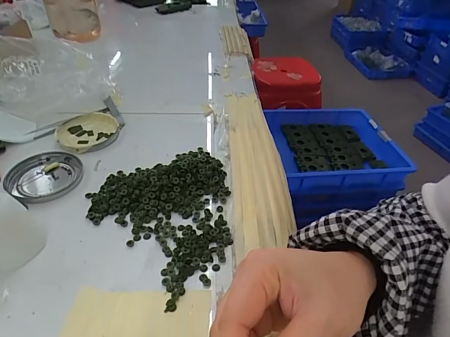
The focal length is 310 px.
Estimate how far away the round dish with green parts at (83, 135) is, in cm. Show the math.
Edges: (58, 145), (117, 121)
True span ≈ 8.6 cm
Span in the image = √((117 − 58)² + (145 − 121)²) = 64 px
Distance = focal length × true span ÷ span in the image = 310 × 8.6 ÷ 64 = 41.7 cm
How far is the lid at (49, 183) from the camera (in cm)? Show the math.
Edges: (4, 190), (82, 164)
True span ≈ 9.5 cm
Span in the image = √((82 − 4)² + (190 − 164)²) = 82 px
Distance = focal length × true span ÷ span in the image = 310 × 9.5 ÷ 82 = 35.9 cm
